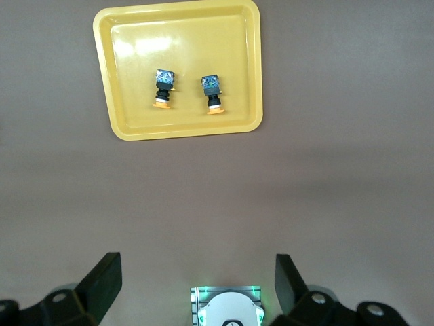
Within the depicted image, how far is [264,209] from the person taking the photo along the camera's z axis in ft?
2.18

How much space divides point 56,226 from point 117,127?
1.074 feet

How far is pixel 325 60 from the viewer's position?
56.8cm

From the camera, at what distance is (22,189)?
64.7 centimetres

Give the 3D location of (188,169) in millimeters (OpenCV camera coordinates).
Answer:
(-72, 11, 635)

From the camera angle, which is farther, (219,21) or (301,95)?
(301,95)

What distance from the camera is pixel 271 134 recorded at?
612mm

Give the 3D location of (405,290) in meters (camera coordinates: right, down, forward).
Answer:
(0.526, 0.356, 0.734)

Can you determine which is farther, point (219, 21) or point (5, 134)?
point (5, 134)

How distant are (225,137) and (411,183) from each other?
47.7cm

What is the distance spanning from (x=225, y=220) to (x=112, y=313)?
445 millimetres

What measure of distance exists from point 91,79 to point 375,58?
62.4 cm

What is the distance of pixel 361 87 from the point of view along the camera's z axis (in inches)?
22.94

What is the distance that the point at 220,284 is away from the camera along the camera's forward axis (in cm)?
72.8

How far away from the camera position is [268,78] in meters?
0.58

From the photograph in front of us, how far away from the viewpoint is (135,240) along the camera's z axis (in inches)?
27.09

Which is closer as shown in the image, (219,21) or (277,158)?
(219,21)
